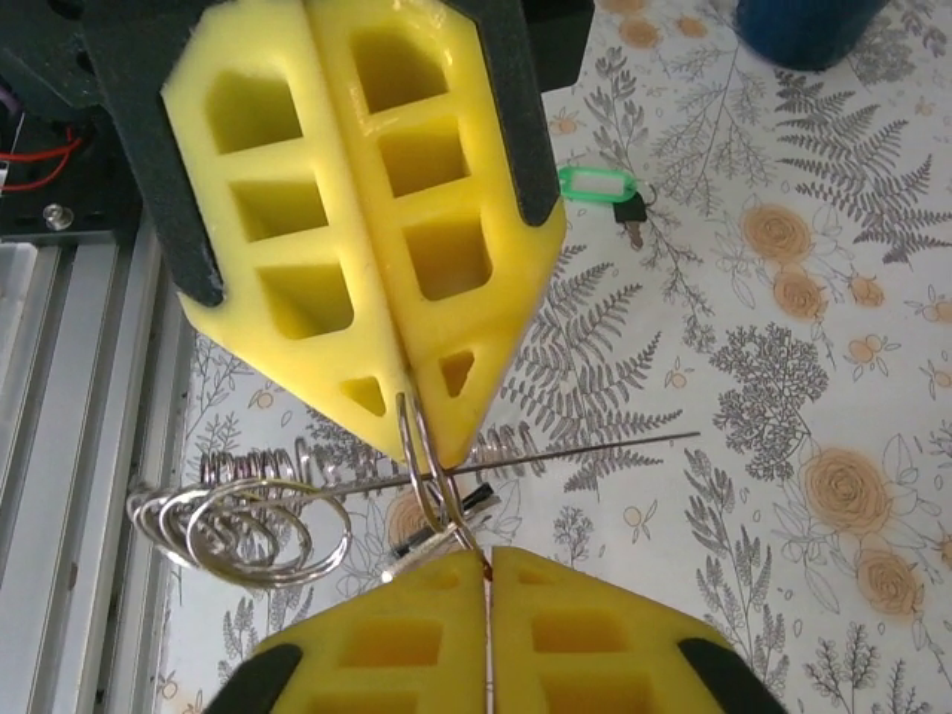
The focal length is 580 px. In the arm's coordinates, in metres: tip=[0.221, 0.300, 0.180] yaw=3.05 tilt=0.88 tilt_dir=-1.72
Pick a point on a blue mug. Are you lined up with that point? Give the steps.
Blue mug: at (805, 36)
Where the gripper would land if lowered straight down: (457, 611)
Gap right in the picture ≈ 0.220 m
Gap up in the picture ≈ 0.328 m
Picture right, in the arm's axes = (cos(yaw), sin(yaw)) = (cos(3.05), sin(3.05)) = (-0.996, 0.091)
Picture up, in the arm's axes = (-sin(yaw), cos(yaw)) = (-0.091, -0.996)
Move = gap right × picture right + gap up × picture up = 0.220 × (-0.996, 0.091) + 0.328 × (-0.091, -0.996) = (-0.249, -0.307) m
New position = tip + move = (0.221, 0.300) + (-0.249, -0.307) = (-0.028, -0.007) m
Distance to move = √((-0.249)² + (-0.307)²) = 0.395 m
Lined up (within 0.02 m)? 0.395 ≥ 0.02, so no
